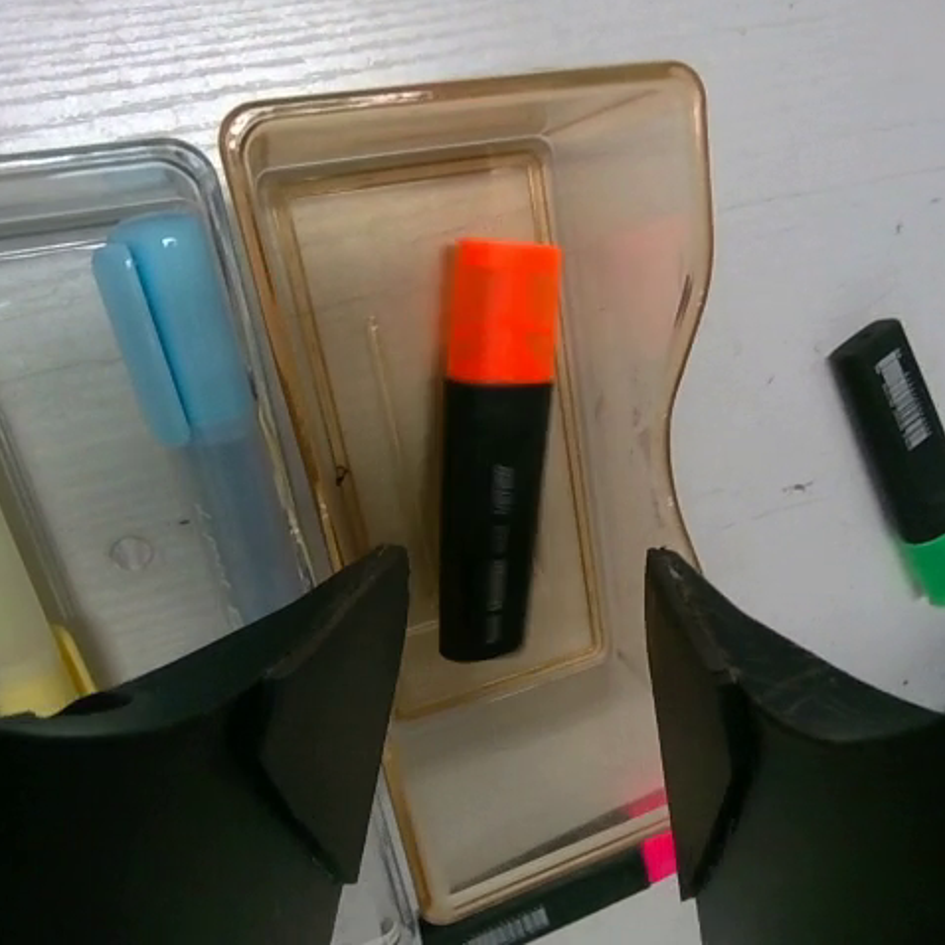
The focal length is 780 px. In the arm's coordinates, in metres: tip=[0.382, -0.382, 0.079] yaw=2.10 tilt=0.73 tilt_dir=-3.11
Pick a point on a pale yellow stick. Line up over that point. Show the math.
Pale yellow stick: pixel (4, 609)
Going straight down, the gripper lands at: (466, 512)
Offset right in the picture: about -0.096 m
Offset up in the picture: about -0.012 m
Picture right, in the arm's axes = (cos(yaw), sin(yaw)) = (cos(2.10), sin(2.10)) = (-0.505, 0.863)
Picture up, in the arm's axes = (-sin(yaw), cos(yaw)) = (-0.863, -0.505)
Move = offset right * picture right + offset up * picture up = -0.096 * (-0.505, 0.863) + (-0.012) * (-0.863, -0.505) = (0.059, -0.077) m
New position = tip + move = (0.382, -0.382) + (0.059, -0.077) = (0.441, -0.459) m
Distance to move = sqrt(0.059^2 + (-0.077)^2) = 0.097 m
Lined up before moving (within 0.02 m)? 0.097 >= 0.02, so no
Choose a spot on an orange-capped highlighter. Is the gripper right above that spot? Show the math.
Orange-capped highlighter: pixel (493, 451)
Going straight down, the gripper lands at: (466, 512)
Offset right in the picture: about 0.005 m
Offset up in the picture: about 0.014 m
Picture right, in the arm's axes = (cos(yaw), sin(yaw)) = (cos(2.10), sin(2.10)) = (-0.505, 0.863)
Picture up, in the arm's axes = (-sin(yaw), cos(yaw)) = (-0.863, -0.505)
Move = offset right * picture right + offset up * picture up = 0.005 * (-0.505, 0.863) + 0.014 * (-0.863, -0.505) = (-0.015, -0.003) m
New position = tip + move = (0.382, -0.382) + (-0.015, -0.003) = (0.367, -0.385) m
Distance to move = sqrt((-0.015)^2 + (-0.003)^2) = 0.015 m
Lined up (within 0.02 m)? 0.015 < 0.02, so yes
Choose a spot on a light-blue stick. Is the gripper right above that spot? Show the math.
Light-blue stick: pixel (169, 323)
Going straight down, the gripper lands at: (466, 512)
Offset right in the picture: about -0.059 m
Offset up in the picture: about 0.045 m
Picture right, in the arm's axes = (cos(yaw), sin(yaw)) = (cos(2.10), sin(2.10)) = (-0.505, 0.863)
Picture up, in the arm's axes = (-sin(yaw), cos(yaw)) = (-0.863, -0.505)
Move = offset right * picture right + offset up * picture up = -0.059 * (-0.505, 0.863) + 0.045 * (-0.863, -0.505) = (-0.009, -0.074) m
New position = tip + move = (0.382, -0.382) + (-0.009, -0.074) = (0.373, -0.456) m
Distance to move = sqrt((-0.009)^2 + (-0.074)^2) = 0.075 m
Lined up (within 0.02 m)? 0.075 >= 0.02, so no
